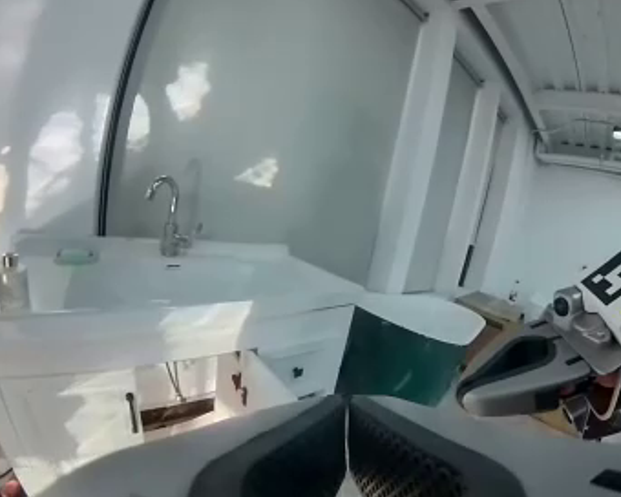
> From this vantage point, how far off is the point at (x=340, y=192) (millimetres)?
1498 millimetres
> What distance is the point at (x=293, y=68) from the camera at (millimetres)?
1157 millimetres
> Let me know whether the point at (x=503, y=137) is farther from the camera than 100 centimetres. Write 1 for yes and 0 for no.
1
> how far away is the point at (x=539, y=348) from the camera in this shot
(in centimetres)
19 centimetres
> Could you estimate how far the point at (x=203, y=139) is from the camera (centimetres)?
103 centimetres
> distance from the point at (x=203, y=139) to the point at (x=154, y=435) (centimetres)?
110 centimetres
